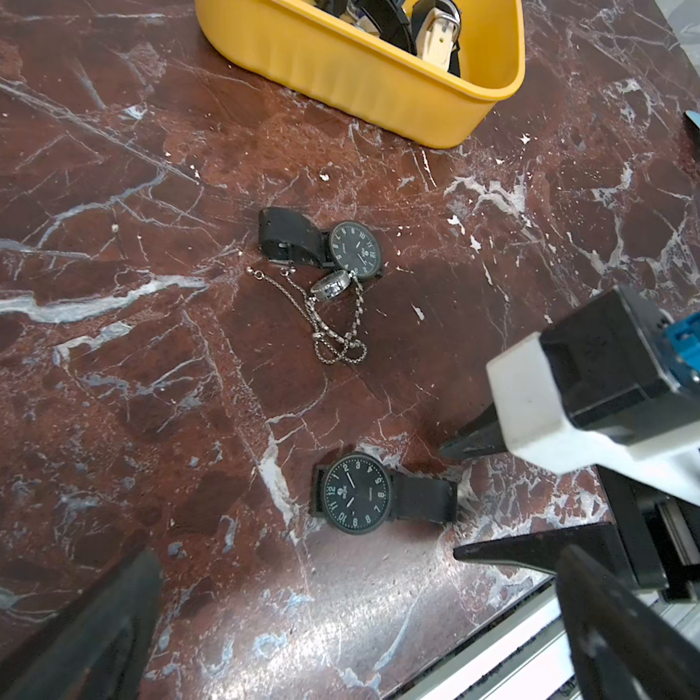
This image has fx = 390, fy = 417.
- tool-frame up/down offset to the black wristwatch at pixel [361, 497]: 7.8 cm down
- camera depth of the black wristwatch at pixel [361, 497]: 21.6 cm
